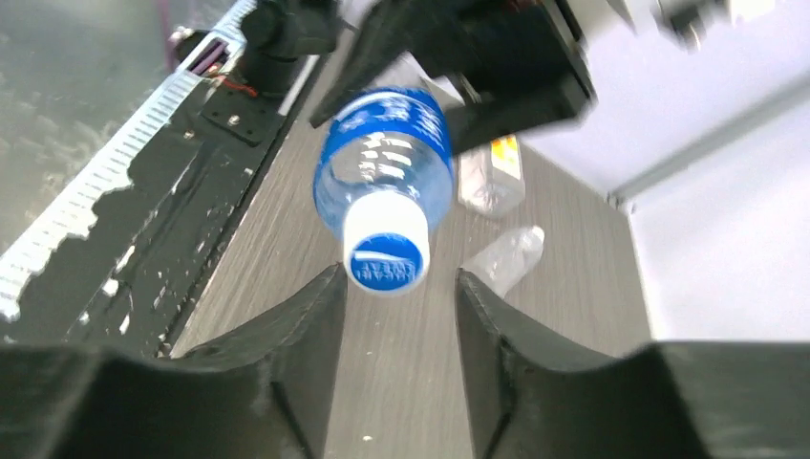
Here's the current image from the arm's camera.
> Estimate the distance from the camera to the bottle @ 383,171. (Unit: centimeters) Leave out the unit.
15.8
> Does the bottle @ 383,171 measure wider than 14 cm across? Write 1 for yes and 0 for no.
0
